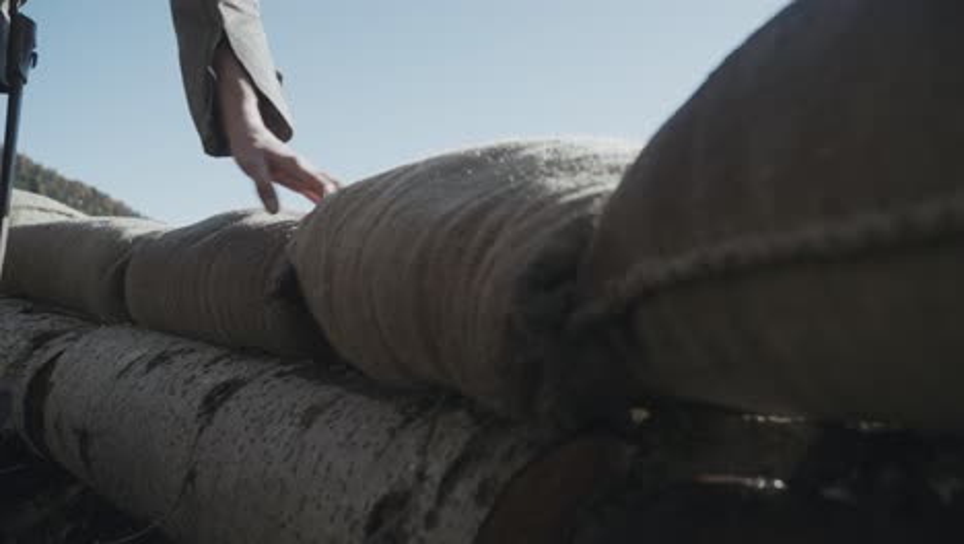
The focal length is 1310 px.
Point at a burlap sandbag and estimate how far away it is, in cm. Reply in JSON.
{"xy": [456, 264], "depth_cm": 150.0}
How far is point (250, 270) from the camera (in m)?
2.027
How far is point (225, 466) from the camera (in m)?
1.839
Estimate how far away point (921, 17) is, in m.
1.158
